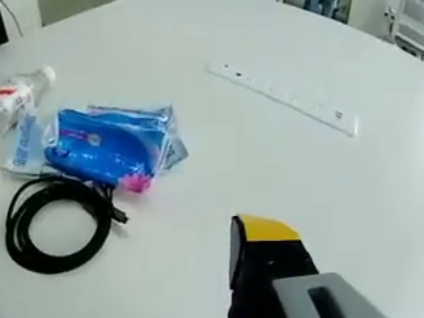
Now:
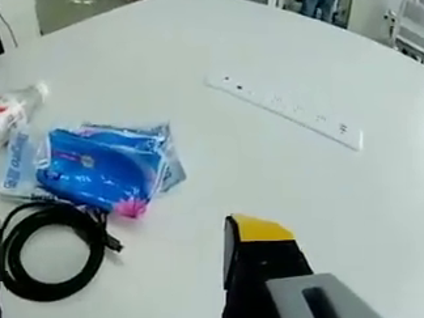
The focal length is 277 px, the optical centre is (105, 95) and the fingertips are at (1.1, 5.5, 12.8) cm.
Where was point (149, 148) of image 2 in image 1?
[153, 126]
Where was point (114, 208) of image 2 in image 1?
[120, 183]
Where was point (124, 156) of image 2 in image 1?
[130, 134]
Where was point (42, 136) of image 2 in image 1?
[50, 117]
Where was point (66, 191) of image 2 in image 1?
[73, 168]
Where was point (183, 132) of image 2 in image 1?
[186, 115]
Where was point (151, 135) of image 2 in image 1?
[154, 116]
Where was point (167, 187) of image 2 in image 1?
[170, 164]
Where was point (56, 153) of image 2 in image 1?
[65, 132]
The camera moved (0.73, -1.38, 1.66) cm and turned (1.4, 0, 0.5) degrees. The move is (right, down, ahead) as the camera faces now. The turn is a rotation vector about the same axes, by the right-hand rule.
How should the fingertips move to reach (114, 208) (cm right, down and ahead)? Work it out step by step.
Same point in image 1: (120, 183)
Lens distortion: too large to triangulate
Depth by eye: about 25.5 cm
Right of the camera: about 0.9 cm
Down from the camera: about 11.1 cm
Offset = (right, down, depth) - fingertips = (0.9, 11.1, 25.5) - (1.1, 5.5, 12.8) = (-0.2, 5.6, 12.7) cm
If I closed now, would that point be between the fingertips? no
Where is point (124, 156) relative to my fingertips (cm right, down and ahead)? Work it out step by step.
Same point in image 1: (130, 134)
Lens distortion: too large to triangulate
Depth by eye: about 28.1 cm
Right of the camera: about 2.1 cm
Down from the camera: about 6.3 cm
Offset = (right, down, depth) - fingertips = (2.1, 6.3, 28.1) - (1.1, 5.5, 12.8) = (1.0, 0.8, 15.3) cm
If I closed now, would that point be between the fingertips? no
